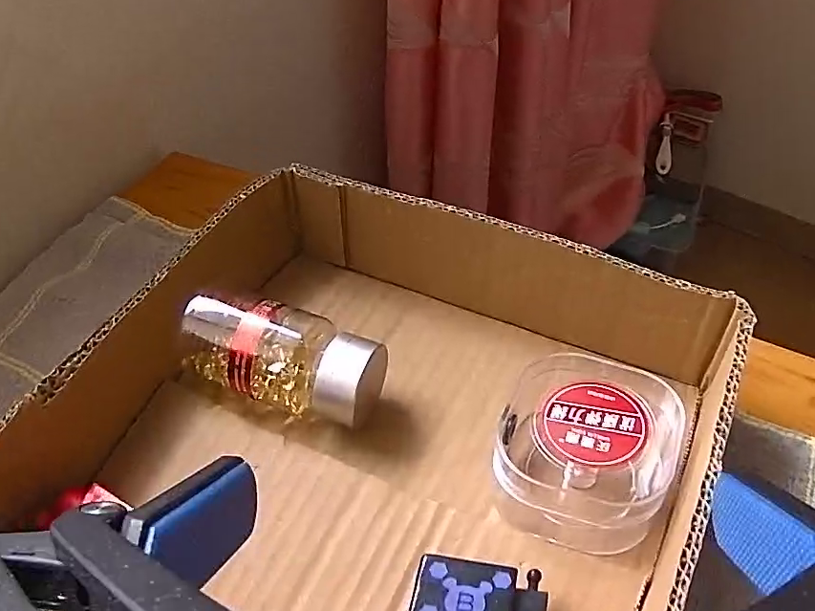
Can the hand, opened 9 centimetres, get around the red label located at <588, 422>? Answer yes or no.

Yes

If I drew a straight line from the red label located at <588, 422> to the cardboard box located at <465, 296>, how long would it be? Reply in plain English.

Straight-line distance, the red label located at <588, 422> to the cardboard box located at <465, 296>: 12.1 centimetres.

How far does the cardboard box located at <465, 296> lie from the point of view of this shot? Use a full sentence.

The camera is separated from the cardboard box located at <465, 296> by 38.0 centimetres.

